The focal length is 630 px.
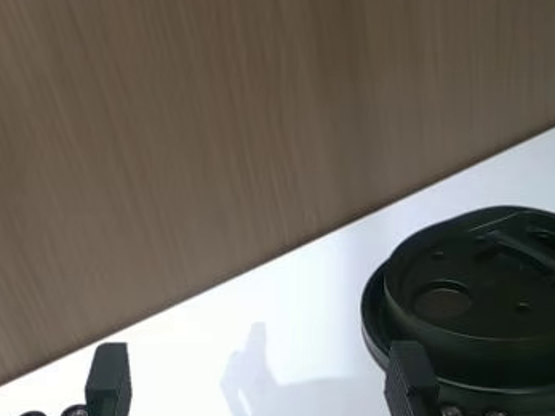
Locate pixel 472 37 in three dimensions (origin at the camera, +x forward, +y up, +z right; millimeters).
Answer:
(470, 124, 142)

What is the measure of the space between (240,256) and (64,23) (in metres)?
0.182

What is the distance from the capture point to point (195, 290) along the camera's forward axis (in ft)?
1.338

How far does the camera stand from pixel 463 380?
179 mm

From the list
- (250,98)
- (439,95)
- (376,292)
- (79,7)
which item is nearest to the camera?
(376,292)

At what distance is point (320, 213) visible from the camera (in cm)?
44.4

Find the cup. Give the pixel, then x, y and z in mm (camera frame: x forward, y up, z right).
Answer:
(512, 328), at (176, -33, 64)

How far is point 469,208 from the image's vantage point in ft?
1.511

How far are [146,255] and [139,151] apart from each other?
65mm

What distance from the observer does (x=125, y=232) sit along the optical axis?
1.209 feet

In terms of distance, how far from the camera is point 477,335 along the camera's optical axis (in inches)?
6.87

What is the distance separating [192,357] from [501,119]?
31.8 cm

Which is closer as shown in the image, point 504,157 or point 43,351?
point 43,351

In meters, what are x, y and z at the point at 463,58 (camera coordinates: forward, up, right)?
(0.472, 0.109, 0.135)

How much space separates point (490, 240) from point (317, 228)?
24.5 centimetres

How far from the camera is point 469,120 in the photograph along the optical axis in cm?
49.6

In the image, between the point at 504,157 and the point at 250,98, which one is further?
the point at 504,157

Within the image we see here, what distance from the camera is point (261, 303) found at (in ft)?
1.301
